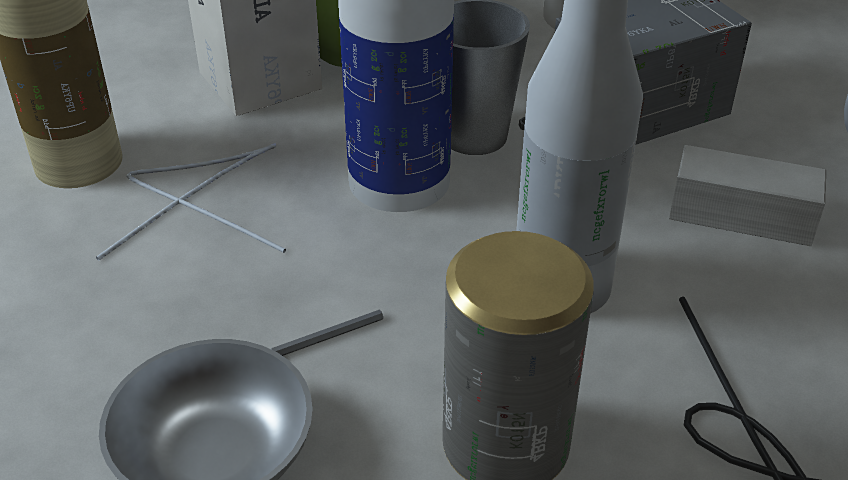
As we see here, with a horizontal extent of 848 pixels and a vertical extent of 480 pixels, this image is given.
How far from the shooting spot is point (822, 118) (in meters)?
0.773

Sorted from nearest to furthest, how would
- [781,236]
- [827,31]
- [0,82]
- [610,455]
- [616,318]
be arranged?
[610,455] < [616,318] < [781,236] < [0,82] < [827,31]

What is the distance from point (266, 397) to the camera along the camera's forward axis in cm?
55.7

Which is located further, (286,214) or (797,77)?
(797,77)

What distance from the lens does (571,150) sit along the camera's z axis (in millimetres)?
539

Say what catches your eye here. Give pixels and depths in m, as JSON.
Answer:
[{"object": "cup", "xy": [485, 73], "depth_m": 0.685}]

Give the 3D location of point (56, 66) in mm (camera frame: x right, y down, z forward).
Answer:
(-228, -107, 650)

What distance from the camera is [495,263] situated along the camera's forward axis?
0.472 meters

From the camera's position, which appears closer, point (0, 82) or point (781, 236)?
point (781, 236)

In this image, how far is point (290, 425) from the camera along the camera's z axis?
1.772 feet

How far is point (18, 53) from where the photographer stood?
0.641 metres

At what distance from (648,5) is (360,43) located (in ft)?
0.786

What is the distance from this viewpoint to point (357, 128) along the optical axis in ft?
2.164

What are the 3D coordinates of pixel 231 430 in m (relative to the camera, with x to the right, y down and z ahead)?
(-0.101, 0.100, 0.549)

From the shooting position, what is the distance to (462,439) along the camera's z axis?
508 mm

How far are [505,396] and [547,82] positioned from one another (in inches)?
6.43

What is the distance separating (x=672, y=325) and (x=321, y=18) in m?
0.355

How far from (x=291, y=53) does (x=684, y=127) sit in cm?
29.1
